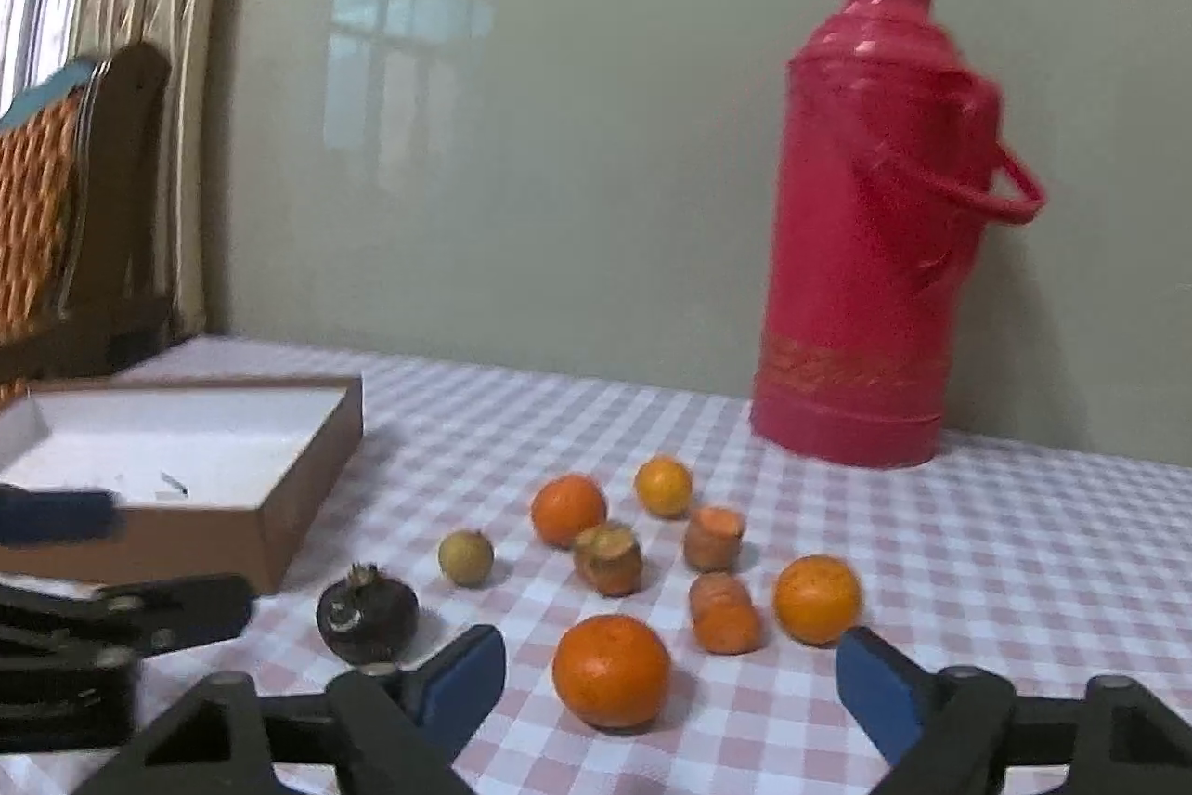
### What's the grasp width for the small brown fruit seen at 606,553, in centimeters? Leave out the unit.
3.2

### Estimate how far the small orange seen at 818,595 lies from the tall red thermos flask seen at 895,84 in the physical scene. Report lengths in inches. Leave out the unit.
13.3

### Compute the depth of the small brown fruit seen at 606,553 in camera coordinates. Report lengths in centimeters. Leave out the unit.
31.2

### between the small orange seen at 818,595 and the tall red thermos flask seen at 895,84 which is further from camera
tall red thermos flask

